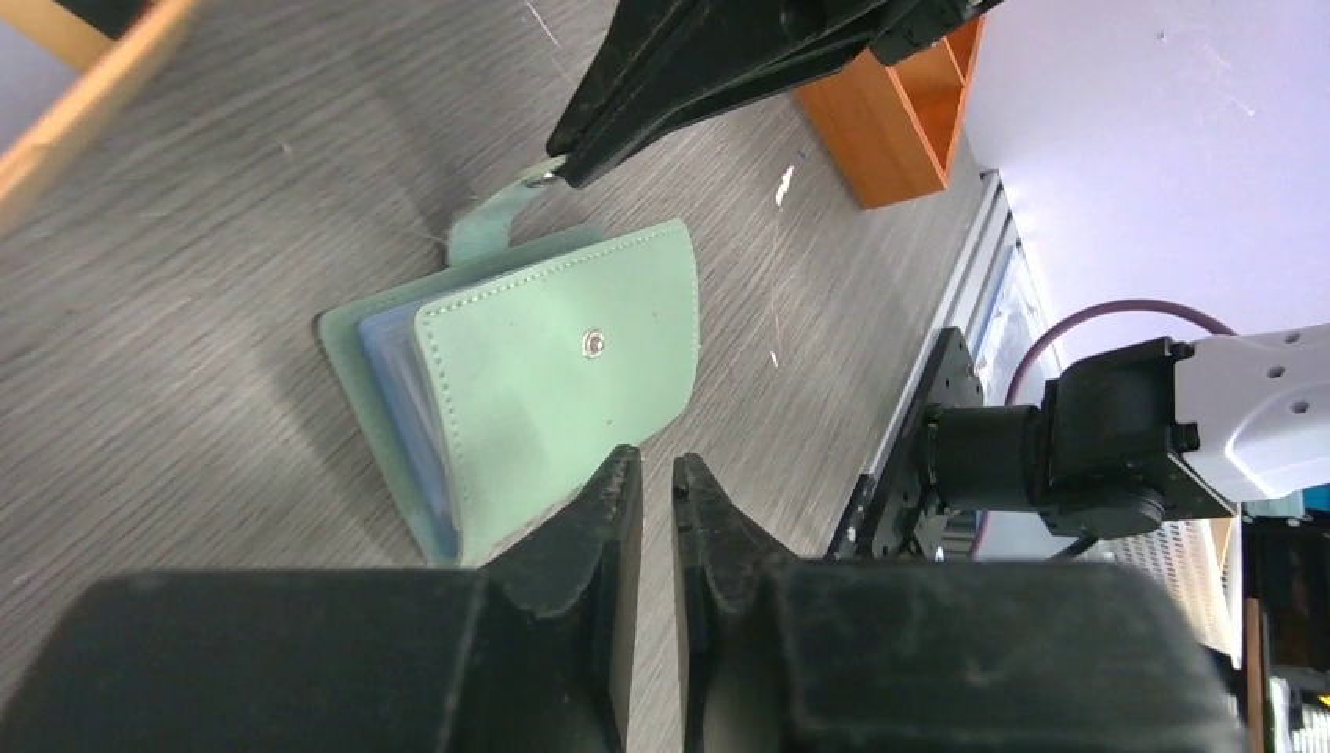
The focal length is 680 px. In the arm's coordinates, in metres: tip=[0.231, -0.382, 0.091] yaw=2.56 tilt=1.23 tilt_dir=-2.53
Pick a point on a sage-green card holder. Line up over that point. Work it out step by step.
Sage-green card holder: pixel (551, 328)
Spot straight below the gripper: (527, 471)
Offset right in the image ≈ -0.004 m
Offset up in the image ≈ 0.036 m
Image right, in the arm's axes = (cos(yaw), sin(yaw)) = (cos(2.56), sin(2.56)) = (-0.836, 0.549)
Image up, in the arm's axes = (-sin(yaw), cos(yaw)) = (-0.549, -0.836)
Move = offset right × image right + offset up × image up = -0.004 × (-0.836, 0.549) + 0.036 × (-0.549, -0.836) = (-0.016, -0.032) m
Target = tip + move = (0.231, -0.382) + (-0.016, -0.032) = (0.215, -0.414) m
Distance to move = √((-0.016)² + (-0.032)²) = 0.036 m
Lined up already (within 0.02 m)? 0.036 ≥ 0.02, so no
